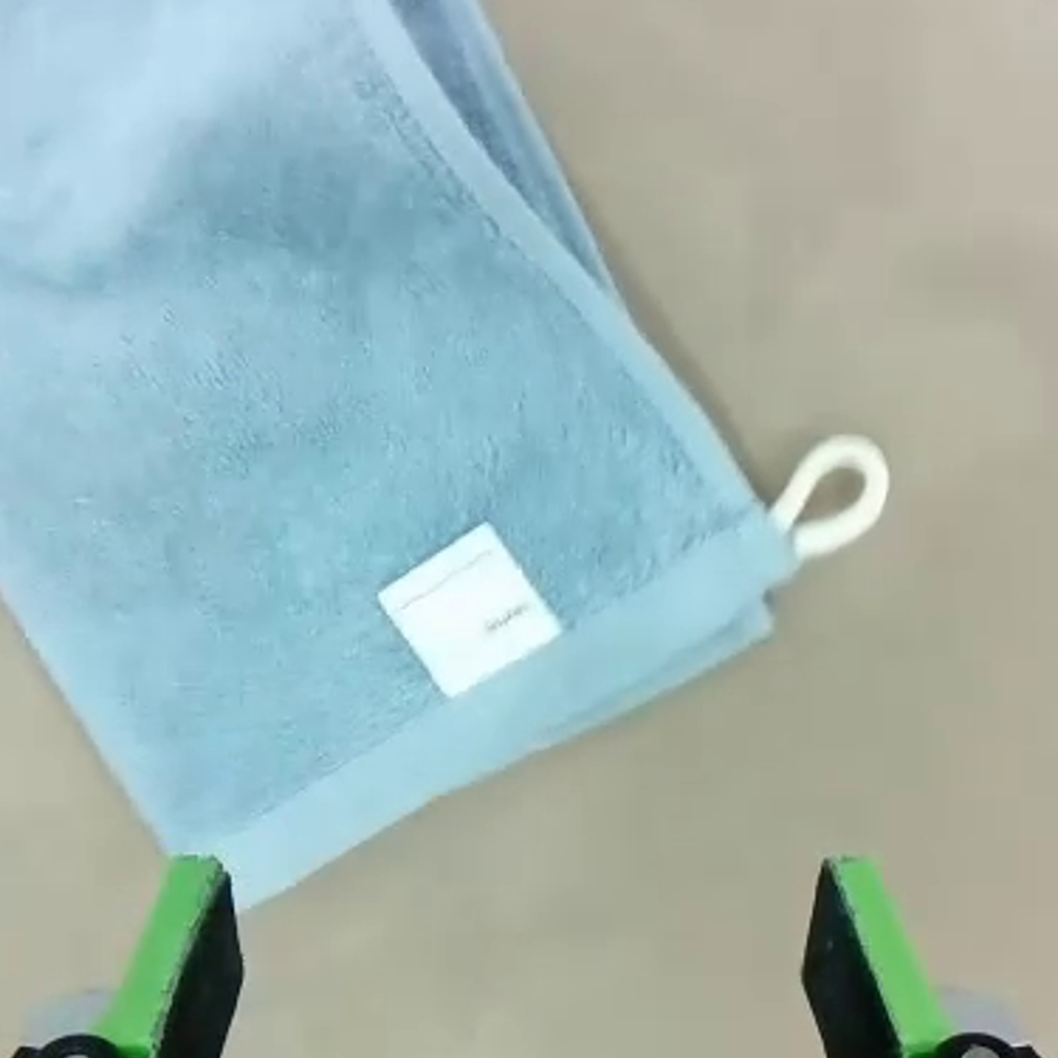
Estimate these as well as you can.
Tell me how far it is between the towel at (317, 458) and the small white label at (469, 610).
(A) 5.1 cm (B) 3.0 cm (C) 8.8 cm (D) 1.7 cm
A
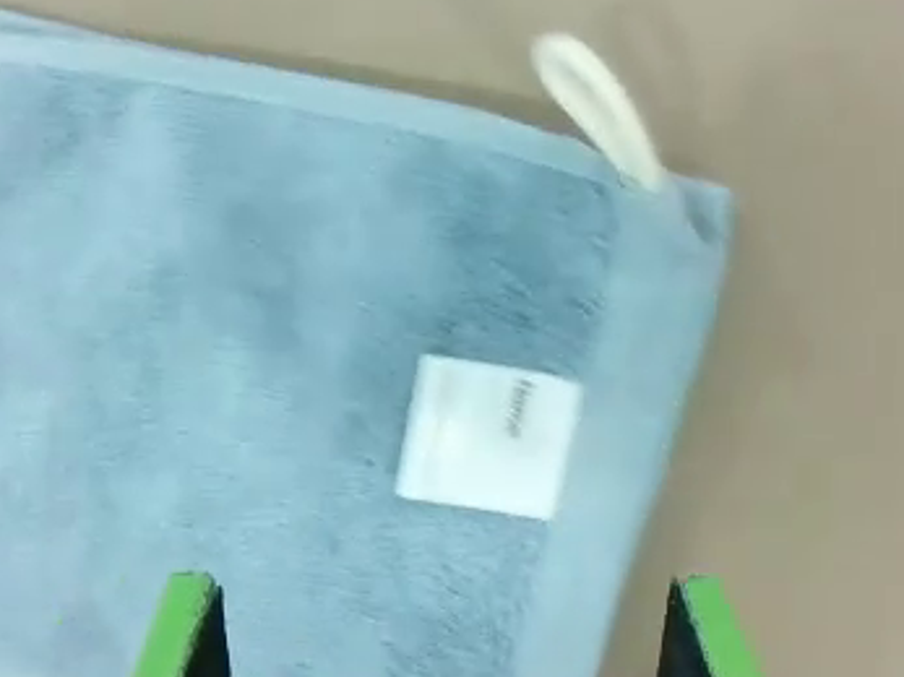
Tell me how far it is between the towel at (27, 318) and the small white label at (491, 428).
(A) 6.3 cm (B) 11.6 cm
B
